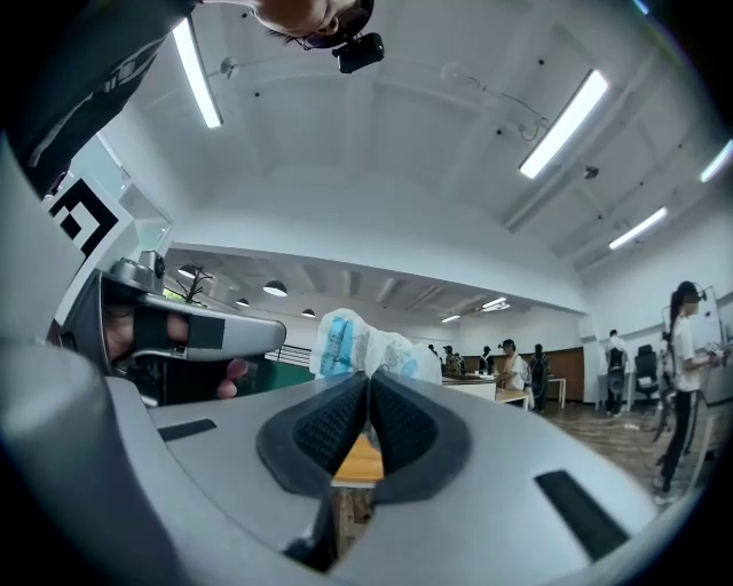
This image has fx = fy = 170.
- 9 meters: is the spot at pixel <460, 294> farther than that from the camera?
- No.
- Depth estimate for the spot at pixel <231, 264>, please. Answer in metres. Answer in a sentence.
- The estimated depth of the spot at pixel <231, 264> from the camera is 5.41 meters.
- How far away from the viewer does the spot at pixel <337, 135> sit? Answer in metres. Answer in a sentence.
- The depth of the spot at pixel <337, 135> is 1.80 meters.
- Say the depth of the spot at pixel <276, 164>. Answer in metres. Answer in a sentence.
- The estimated depth of the spot at pixel <276, 164> from the camera is 2.18 meters.
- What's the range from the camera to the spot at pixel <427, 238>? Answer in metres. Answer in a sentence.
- In camera coordinates, the spot at pixel <427, 238> has a depth of 2.10 meters.
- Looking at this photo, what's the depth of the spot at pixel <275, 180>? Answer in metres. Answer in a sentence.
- The spot at pixel <275, 180> lies at roughly 2.22 meters from the camera.
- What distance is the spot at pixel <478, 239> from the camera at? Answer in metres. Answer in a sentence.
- From the lens, the spot at pixel <478, 239> is about 2.22 meters away.
